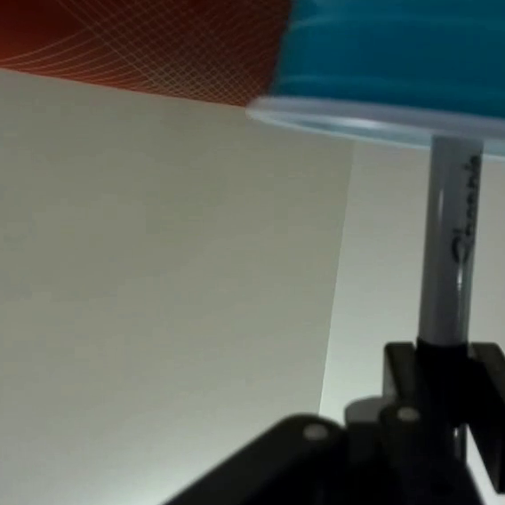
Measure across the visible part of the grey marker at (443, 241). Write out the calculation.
Physical span ~ 1.1 cm
Opposite edges: (425, 240), (473, 243)
Apparent span = sqrt((473 - 425)**2 + (243 - 240)**2) = 48 px
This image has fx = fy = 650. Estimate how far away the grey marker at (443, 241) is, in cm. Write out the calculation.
Depth = focal length * physical span / apparent span = 650 * 1.1 / 48 = 14.9 cm
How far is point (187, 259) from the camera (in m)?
1.386
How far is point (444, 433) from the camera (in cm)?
12.3
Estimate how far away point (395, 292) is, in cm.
156.3
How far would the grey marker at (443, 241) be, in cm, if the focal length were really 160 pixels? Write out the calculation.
Depth = focal length * physical span / apparent span = 160 * 1.1 / 48 = 3.7 cm
